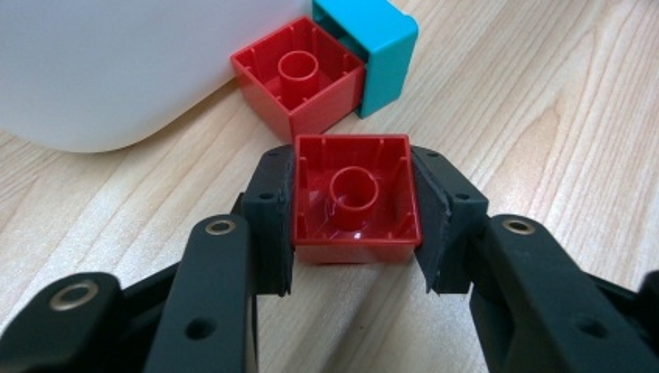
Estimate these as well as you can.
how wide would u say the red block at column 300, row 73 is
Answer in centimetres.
Somewhere near 3.8 centimetres.

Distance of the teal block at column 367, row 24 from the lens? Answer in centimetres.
It's about 10.5 centimetres away.

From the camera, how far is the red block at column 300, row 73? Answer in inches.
4.6 inches.

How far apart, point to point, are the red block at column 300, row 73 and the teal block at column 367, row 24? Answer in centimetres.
I'd say 2.7 centimetres.

